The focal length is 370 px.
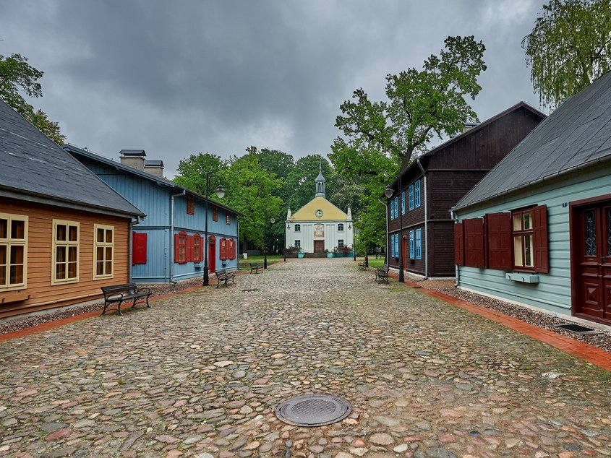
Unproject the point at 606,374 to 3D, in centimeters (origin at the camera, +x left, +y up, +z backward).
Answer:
(-382, -185, -460)

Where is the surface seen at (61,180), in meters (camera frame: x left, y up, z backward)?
(7.25, 1.43, -11.18)

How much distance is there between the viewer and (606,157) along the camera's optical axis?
244 inches

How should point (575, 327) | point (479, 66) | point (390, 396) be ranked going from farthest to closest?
point (479, 66) → point (575, 327) → point (390, 396)

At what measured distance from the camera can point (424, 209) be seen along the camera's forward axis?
18.4m

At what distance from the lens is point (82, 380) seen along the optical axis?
4895 mm

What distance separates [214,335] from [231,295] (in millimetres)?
6450

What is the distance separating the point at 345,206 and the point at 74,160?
51.0 meters

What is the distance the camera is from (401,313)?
932 centimetres

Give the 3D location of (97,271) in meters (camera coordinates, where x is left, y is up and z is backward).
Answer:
(6.83, -1.39, -12.33)

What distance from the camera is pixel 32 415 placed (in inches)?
153

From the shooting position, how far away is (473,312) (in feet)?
30.6

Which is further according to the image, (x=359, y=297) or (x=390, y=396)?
(x=359, y=297)

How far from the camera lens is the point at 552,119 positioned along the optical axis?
41.4ft

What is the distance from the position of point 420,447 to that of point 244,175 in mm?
40458

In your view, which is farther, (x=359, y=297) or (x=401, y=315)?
(x=359, y=297)

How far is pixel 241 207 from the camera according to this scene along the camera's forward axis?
4257cm

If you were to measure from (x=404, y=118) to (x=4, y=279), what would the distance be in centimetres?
2459

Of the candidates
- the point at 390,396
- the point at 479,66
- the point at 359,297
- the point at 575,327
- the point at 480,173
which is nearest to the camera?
the point at 390,396

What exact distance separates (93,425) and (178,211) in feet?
53.4

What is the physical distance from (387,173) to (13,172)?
70.9 feet

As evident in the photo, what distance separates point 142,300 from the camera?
13.2 metres

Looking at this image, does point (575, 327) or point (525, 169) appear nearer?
point (575, 327)
